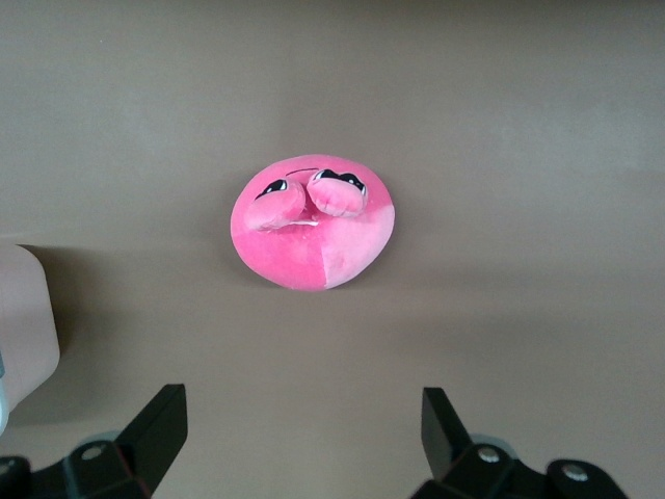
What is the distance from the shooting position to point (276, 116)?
518 mm

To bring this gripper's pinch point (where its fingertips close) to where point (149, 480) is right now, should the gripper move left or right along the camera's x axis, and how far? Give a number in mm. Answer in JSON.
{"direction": "left", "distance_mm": 48}

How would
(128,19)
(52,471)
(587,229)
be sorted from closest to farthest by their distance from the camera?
(52,471), (128,19), (587,229)

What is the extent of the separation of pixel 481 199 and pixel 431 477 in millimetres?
418

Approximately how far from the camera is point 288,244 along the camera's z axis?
15.92 inches

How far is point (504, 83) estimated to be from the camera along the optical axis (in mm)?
517

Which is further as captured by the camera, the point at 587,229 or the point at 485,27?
the point at 587,229

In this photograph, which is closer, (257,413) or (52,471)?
(52,471)

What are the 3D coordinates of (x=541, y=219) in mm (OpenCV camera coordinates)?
(281, -43, 545)

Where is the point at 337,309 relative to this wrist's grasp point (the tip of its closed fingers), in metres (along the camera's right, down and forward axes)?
(0.013, 0.021, 0.395)

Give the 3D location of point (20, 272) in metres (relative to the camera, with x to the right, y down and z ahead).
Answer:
(-0.385, 0.027, 0.487)

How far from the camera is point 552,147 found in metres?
0.530

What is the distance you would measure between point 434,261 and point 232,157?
0.304 m

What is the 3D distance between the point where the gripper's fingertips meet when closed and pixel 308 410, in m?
0.451

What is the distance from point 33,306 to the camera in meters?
0.499

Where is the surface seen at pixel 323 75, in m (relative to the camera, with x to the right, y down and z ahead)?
(-0.015, -0.224, 0.511)

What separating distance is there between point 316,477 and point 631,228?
57.4 cm

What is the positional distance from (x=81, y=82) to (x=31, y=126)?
8.7cm

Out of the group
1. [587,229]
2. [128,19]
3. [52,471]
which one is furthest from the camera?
[587,229]

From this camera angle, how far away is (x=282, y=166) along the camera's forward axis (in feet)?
1.435

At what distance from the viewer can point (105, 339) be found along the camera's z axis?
55.9 cm

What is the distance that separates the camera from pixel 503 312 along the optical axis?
1.848 feet

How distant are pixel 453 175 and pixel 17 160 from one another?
22.55 inches

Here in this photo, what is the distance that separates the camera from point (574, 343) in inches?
22.54

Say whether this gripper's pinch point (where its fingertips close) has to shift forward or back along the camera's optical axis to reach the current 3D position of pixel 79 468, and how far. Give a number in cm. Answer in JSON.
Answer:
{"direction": "back", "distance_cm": 6.3}

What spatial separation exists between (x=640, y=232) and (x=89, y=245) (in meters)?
0.754

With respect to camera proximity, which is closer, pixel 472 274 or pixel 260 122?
pixel 260 122
